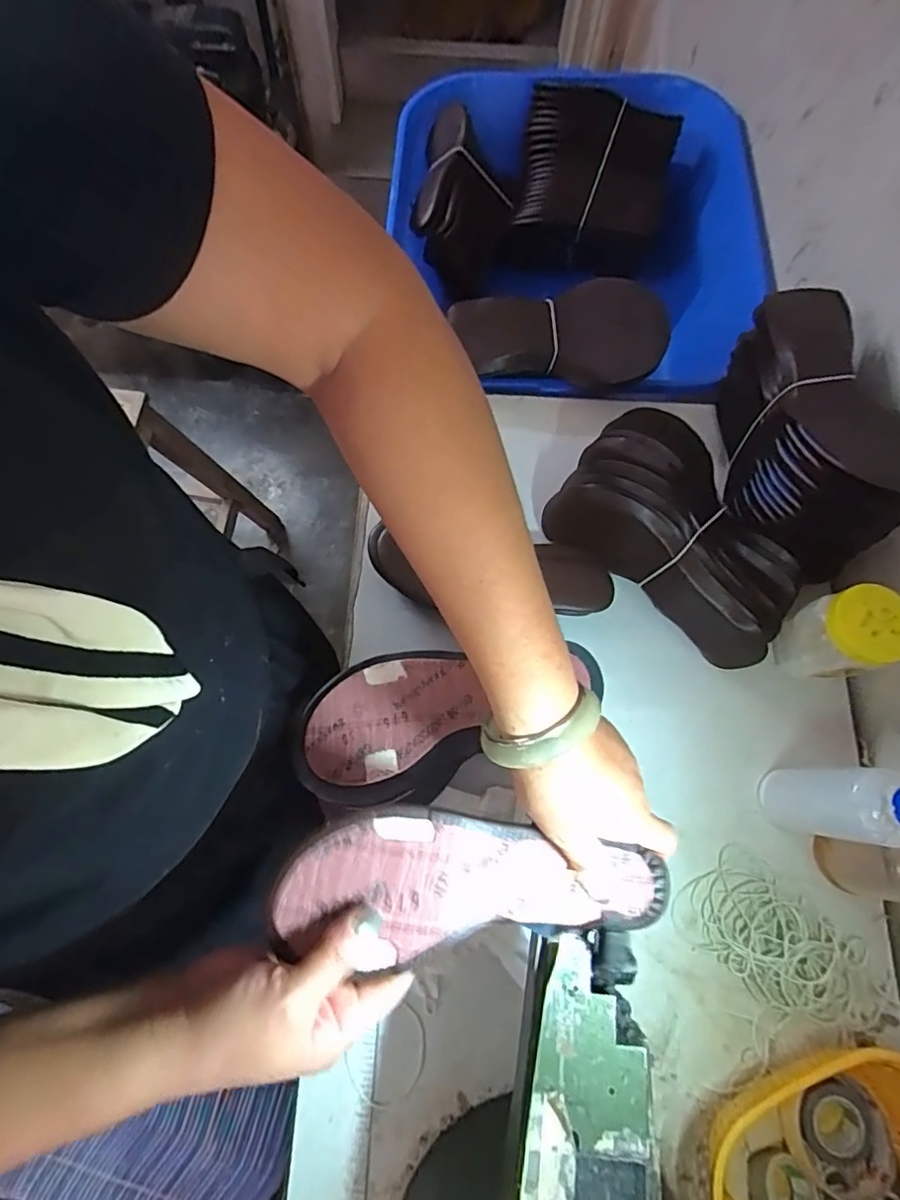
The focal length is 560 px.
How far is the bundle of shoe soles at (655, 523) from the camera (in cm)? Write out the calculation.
Edge pixels: (580, 455), (787, 613)
True size ~ 26.8 cm
Apparent size = sqrt((787 - 580)**2 + (613 - 455)**2) = 260 px
Depth = focal length * true size / apparent size = 560 * 26.8 / 260 = 57.7 cm
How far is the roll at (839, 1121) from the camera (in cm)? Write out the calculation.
Edge pixels: (800, 1127), (888, 1127)
True size ~ 7.1 cm
Apparent size = 888 - 800 = 88 px
Depth = focal length * true size / apparent size = 560 * 7.1 / 88 = 45.2 cm
